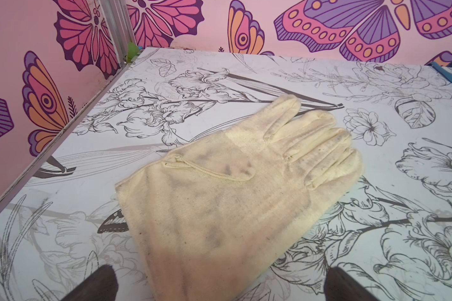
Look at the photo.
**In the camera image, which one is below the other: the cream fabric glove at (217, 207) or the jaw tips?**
the jaw tips

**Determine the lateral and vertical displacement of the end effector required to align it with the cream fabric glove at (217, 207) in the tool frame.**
3 mm left, 33 mm down

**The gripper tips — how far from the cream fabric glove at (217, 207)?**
93 mm

